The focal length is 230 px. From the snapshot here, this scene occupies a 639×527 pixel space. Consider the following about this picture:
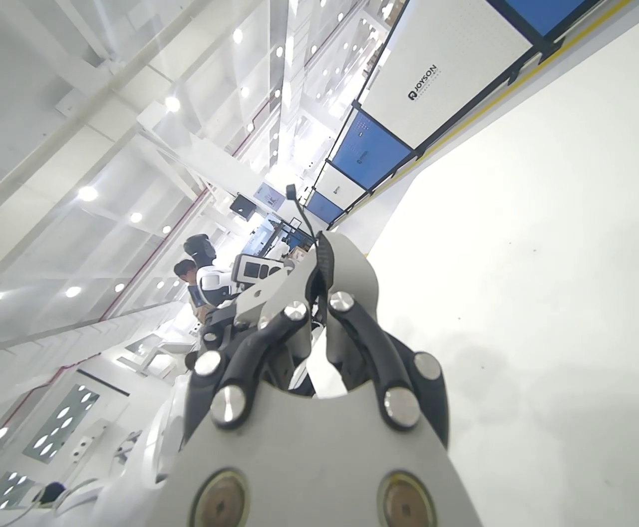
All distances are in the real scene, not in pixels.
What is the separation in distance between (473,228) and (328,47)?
6.441 meters

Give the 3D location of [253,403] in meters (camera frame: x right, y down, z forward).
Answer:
(-0.022, 0.042, 0.060)

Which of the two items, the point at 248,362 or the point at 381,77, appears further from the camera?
the point at 381,77

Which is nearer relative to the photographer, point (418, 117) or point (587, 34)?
point (587, 34)

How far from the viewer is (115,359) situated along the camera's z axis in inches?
174.07

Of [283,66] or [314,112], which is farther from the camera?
[314,112]

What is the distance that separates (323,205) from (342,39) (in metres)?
3.768

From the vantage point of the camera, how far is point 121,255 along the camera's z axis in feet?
13.701

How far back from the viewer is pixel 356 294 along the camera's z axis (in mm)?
101

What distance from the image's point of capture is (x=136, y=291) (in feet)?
15.106

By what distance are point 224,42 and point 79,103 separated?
2110 mm

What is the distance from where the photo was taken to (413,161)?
2.896 meters

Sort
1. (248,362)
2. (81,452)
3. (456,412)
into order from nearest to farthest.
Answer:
(248,362) < (456,412) < (81,452)

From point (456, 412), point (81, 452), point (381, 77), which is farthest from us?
point (81, 452)

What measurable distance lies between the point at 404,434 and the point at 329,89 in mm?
6494

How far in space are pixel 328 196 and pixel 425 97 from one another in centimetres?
254.5

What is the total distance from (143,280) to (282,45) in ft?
17.836

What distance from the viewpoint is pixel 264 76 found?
4392 millimetres

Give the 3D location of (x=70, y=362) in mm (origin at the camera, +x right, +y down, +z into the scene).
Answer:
(-4380, 1911, 3683)

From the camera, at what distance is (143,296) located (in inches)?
193.13

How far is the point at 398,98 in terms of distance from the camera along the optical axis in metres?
2.290

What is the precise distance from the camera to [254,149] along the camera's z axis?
208.21 inches

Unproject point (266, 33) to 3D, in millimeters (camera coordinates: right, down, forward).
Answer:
(-1161, -3720, 3858)
